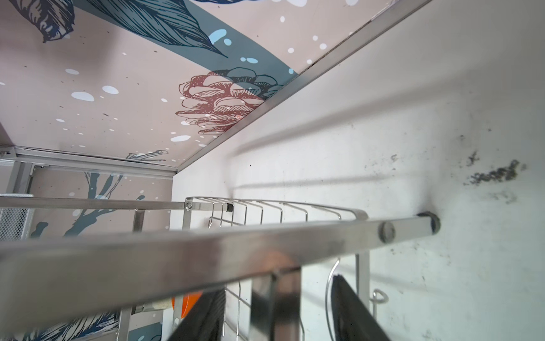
Input: From where this photo was taken, how far away is the point at (253, 248)?
A. 25 mm
B. 64 mm
C. 16 mm
D. 40 mm
Output: B
Input: Could you estimate how far the point at (276, 176) is from the camera?
A. 1378 mm
B. 309 mm
C. 2911 mm
D. 653 mm
Output: B
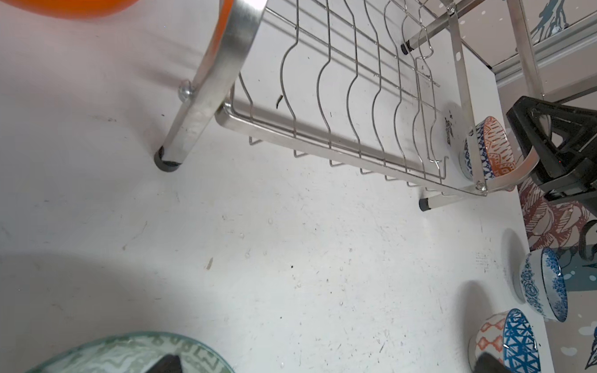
Input: From where this photo was taken, how far away is the point at (283, 297)?
A. 431 mm
B. 237 mm
Output: B
Input: Could you estimate how far the point at (582, 137) is from the camera?
A. 244 mm
B. 119 mm
Output: A
